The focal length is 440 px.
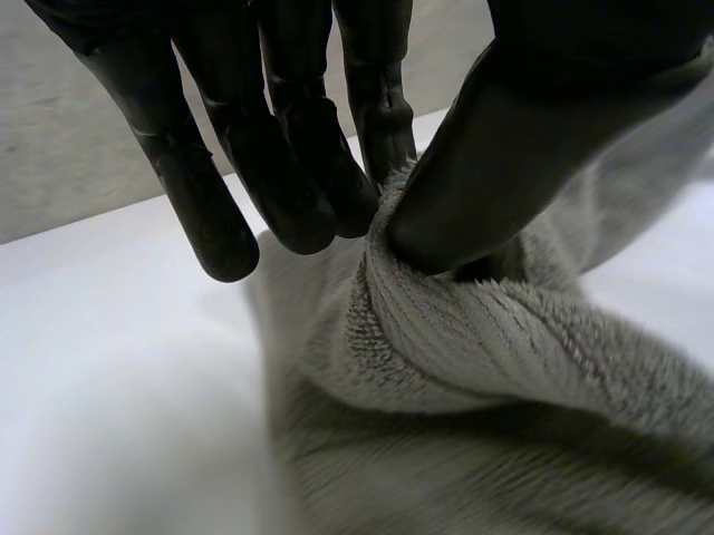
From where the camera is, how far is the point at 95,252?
45.7 centimetres

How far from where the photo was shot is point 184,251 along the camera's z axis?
42.9 centimetres

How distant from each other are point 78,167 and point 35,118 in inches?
2.65

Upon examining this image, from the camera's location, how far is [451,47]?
3.067ft

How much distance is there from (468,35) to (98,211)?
0.829m

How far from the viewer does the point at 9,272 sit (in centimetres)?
44.0

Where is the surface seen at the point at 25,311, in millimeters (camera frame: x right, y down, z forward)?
(-277, 34, 361)

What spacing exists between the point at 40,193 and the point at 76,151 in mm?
67

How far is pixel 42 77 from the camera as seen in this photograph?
499 millimetres

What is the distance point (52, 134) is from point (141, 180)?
111 mm

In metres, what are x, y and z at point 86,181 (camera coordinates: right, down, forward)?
(-0.348, -0.116, 0.556)

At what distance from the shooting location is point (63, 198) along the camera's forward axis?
0.545 metres

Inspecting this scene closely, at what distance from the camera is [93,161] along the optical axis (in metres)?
0.554

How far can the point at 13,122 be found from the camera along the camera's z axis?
1.617 feet

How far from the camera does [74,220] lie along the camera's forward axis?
1.831 ft

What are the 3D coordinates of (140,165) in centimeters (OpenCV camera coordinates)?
(-29.7, -14.4, 59.3)

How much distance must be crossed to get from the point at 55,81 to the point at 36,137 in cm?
6.9

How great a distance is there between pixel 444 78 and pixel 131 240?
75.0 centimetres
